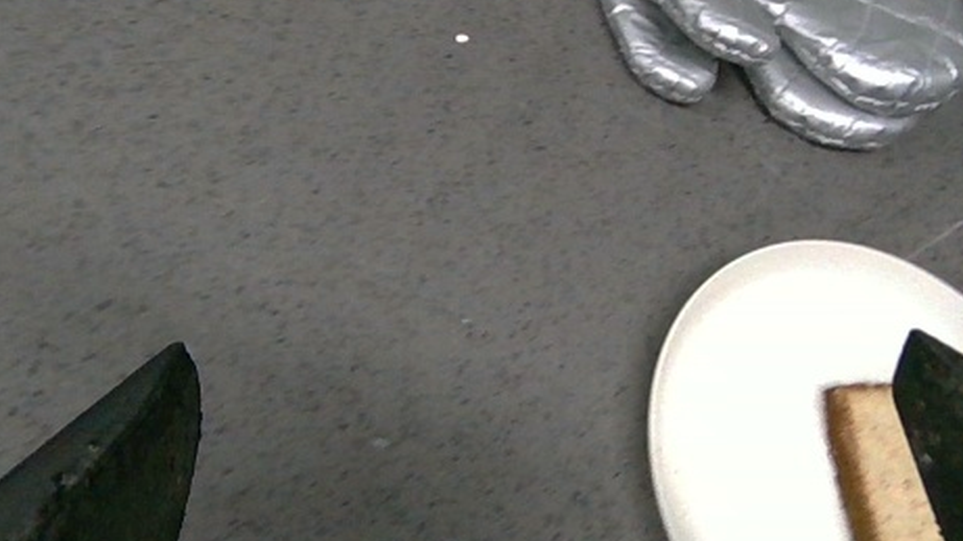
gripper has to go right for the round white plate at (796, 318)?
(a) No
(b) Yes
(b) Yes
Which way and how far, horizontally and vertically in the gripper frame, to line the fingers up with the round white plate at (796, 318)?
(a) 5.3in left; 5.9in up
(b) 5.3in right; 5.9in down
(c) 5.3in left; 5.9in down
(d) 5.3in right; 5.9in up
(b) 5.3in right; 5.9in down
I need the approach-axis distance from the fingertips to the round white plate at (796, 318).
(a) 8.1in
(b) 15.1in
(a) 8.1in
